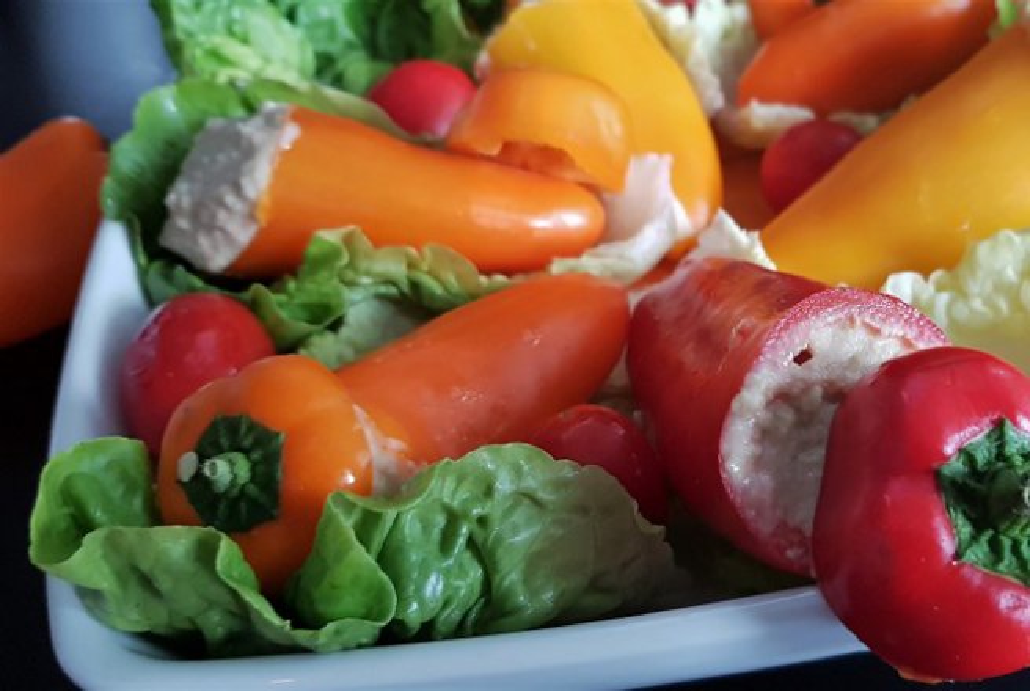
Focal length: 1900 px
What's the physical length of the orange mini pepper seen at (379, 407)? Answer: about 8.5cm
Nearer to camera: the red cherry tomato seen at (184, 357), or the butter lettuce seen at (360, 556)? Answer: the butter lettuce
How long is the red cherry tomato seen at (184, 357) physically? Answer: about 2.9cm
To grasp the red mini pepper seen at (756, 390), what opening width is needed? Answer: about 4.3cm
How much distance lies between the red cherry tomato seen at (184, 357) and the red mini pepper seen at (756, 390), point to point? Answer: about 10.7cm
